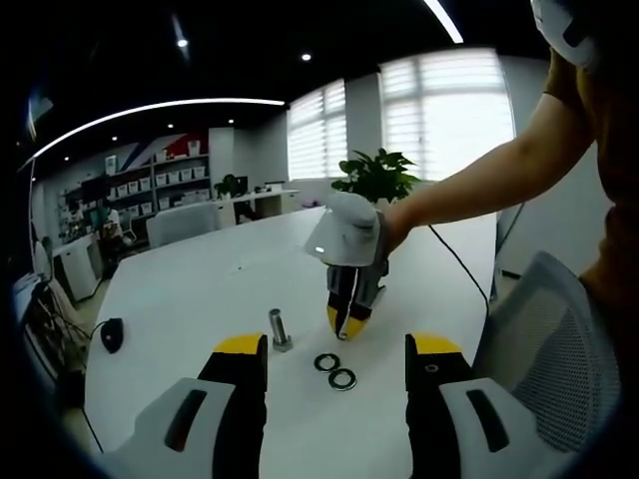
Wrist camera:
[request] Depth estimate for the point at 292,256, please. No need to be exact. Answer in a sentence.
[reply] It's roughly 2ft from the lens.
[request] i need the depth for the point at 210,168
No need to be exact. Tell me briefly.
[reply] Estimated at 14ft.
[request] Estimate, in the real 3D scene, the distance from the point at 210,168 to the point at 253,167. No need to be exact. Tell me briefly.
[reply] About 4ft.
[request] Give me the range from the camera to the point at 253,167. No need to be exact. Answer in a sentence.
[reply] The camera is 17ft from the point at 253,167.
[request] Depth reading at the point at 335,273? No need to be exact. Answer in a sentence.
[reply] It's about 1ft away.
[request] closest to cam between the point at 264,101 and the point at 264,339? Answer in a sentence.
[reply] The point at 264,339 is the nearer one.
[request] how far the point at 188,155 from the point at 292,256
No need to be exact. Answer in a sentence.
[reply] It comes to 16ft.
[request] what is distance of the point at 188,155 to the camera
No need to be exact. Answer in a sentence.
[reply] It's 12ft away.
